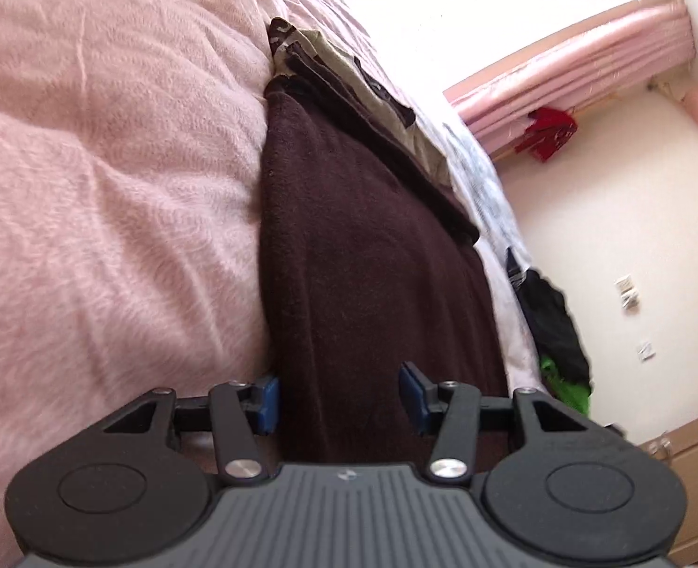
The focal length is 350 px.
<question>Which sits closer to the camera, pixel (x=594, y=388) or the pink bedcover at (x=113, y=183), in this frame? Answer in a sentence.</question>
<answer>In this photo, of pixel (x=594, y=388) and the pink bedcover at (x=113, y=183), the one closer to the camera is the pink bedcover at (x=113, y=183).</answer>
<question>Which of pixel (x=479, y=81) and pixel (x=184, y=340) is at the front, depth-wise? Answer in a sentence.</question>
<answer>Comparing how far pixel (x=479, y=81) and pixel (x=184, y=340) are from the camera, the nearer is pixel (x=184, y=340).</answer>
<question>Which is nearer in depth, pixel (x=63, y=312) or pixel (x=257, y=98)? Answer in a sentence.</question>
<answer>Of the two, pixel (x=63, y=312) and pixel (x=257, y=98), the one nearest the camera is pixel (x=63, y=312).</answer>
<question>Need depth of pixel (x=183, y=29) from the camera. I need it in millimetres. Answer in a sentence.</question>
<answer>The camera's distance to pixel (x=183, y=29) comes out to 173mm.</answer>
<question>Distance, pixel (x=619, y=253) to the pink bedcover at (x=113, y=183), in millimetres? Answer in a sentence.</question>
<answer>A straight line from pixel (x=619, y=253) to the pink bedcover at (x=113, y=183) would be 2170mm long.</answer>
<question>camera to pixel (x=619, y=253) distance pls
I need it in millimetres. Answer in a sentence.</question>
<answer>In this image, the depth of pixel (x=619, y=253) is roughly 1543mm.</answer>
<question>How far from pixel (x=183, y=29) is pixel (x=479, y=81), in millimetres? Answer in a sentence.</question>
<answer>The Euclidean distance from pixel (x=479, y=81) to pixel (x=183, y=29) measures 2084mm.</answer>
